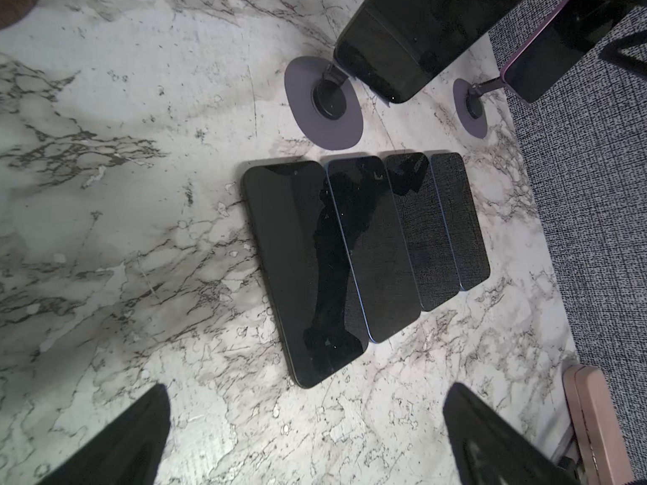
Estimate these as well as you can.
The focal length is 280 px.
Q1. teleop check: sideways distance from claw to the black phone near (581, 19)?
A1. Right by 29.5cm.

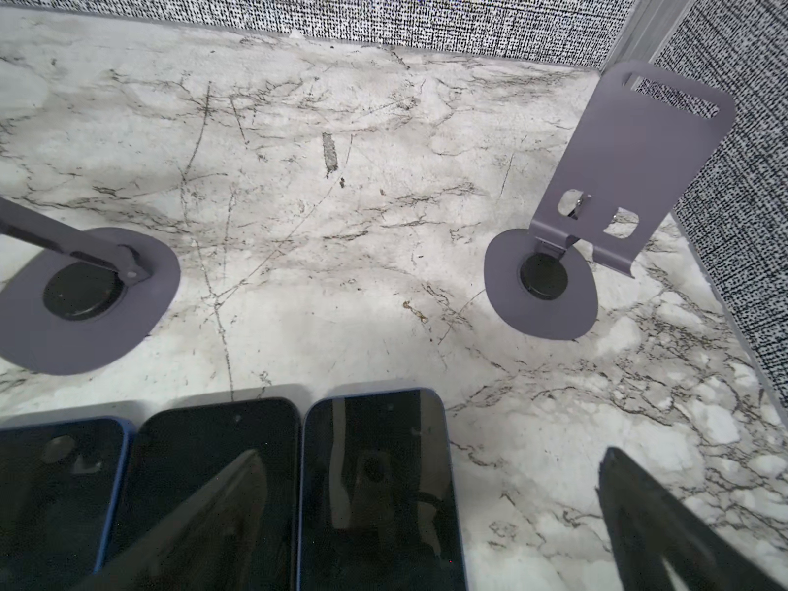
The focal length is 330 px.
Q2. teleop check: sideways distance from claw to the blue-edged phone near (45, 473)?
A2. Left by 15.8cm.

